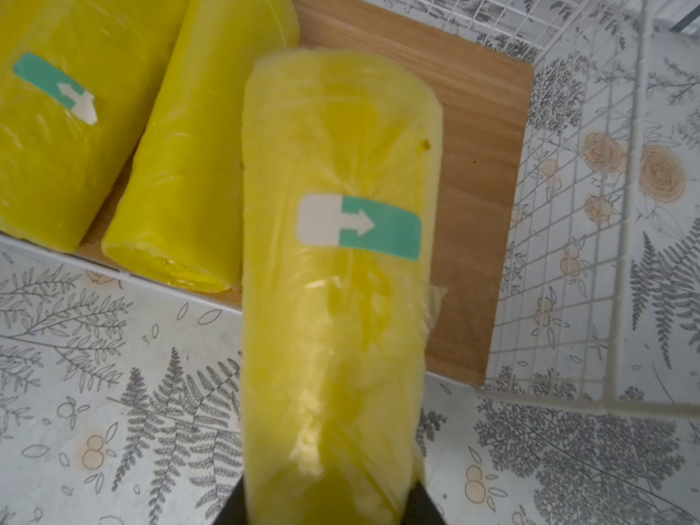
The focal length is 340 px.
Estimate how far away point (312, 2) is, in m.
0.200
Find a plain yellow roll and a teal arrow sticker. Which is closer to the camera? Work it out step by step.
Plain yellow roll: pixel (26, 167), depth ≈ 11.9 cm
Teal arrow sticker: pixel (347, 222), depth ≈ 6.7 cm
Depths: 6.7 < 11.9
Closer: teal arrow sticker
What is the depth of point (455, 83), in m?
0.199
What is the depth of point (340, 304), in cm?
6.5
